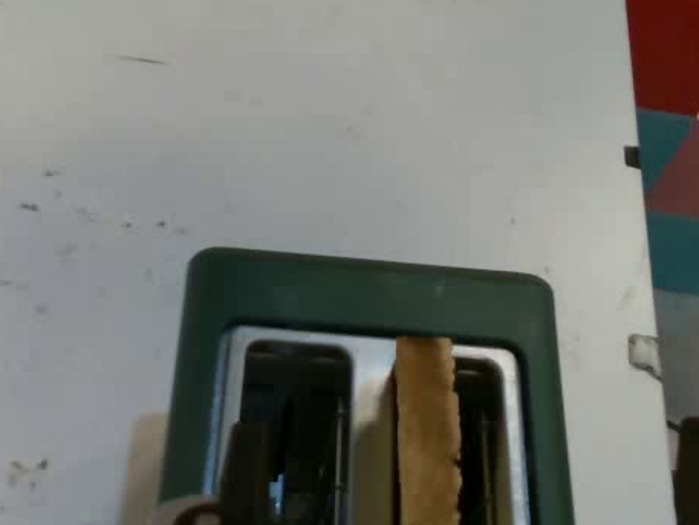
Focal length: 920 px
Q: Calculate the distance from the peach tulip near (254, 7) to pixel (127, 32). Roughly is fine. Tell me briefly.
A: There isn't a peach tulip in this view.
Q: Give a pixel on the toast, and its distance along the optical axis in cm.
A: (427, 456), 23 centimetres
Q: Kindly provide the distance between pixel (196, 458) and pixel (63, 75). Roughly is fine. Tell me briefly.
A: Just about 34 centimetres.
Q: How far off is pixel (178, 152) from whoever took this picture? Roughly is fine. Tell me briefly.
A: I'd say 52 centimetres.
